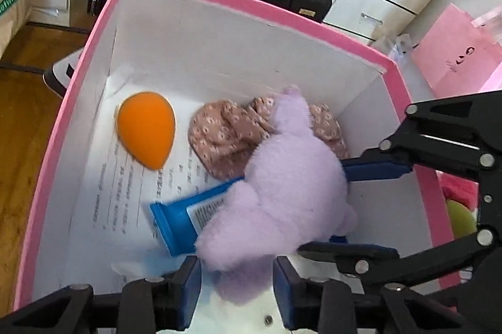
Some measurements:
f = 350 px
As the crow flies, the pink box at x=56, y=157 to the blue tube at x=181, y=218 is 4.0 inches.
A grasp on the orange sponge egg at x=146, y=134 requires a jaw opening of about 1.6 inches.
The pink box at x=56, y=157 has a depth from the camera of 4.5 inches.
In the depth comparison of the blue tube at x=181, y=218 and the floral pink cloth at x=232, y=134, the closer one is the blue tube.
The estimated distance from the lilac plush toy at x=279, y=203 to the pink paper bag at x=464, y=52 is 39.1 inches.
